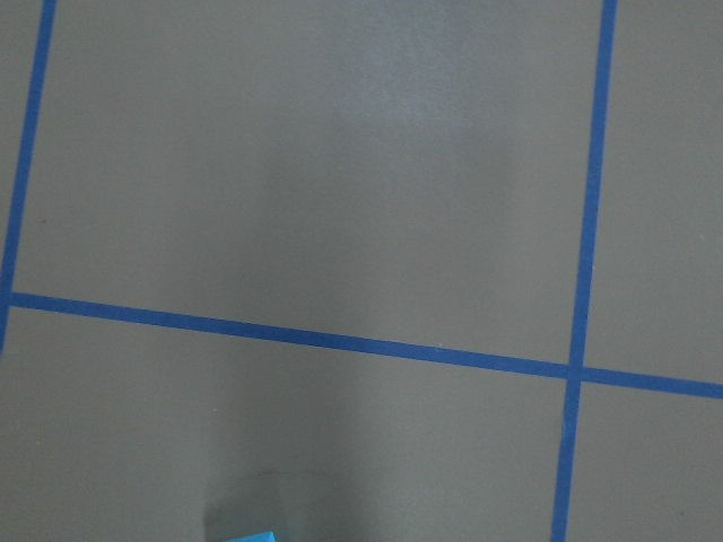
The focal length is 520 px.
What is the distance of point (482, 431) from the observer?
354mm

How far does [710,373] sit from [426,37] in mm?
301

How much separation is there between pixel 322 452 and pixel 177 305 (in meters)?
0.143

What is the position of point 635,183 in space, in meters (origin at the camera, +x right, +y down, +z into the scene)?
(0.188, -0.059, 0.358)

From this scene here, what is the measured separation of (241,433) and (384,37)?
0.293 m

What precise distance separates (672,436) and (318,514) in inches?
9.68

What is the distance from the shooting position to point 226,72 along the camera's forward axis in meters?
0.369

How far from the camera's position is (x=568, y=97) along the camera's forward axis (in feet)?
1.185

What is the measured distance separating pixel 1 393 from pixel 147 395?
0.104 m

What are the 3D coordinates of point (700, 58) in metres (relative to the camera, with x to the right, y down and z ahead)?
(0.236, -0.147, 0.360)

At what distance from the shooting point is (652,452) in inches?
13.82

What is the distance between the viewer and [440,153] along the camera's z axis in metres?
0.362

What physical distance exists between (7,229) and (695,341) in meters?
0.484

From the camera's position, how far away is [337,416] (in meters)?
0.357

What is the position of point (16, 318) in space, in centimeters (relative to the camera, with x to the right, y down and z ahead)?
(-24.3, 3.5, 36.6)

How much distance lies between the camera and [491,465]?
1.159 ft

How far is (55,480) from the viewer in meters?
0.360

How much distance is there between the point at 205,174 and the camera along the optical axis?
36.6 cm
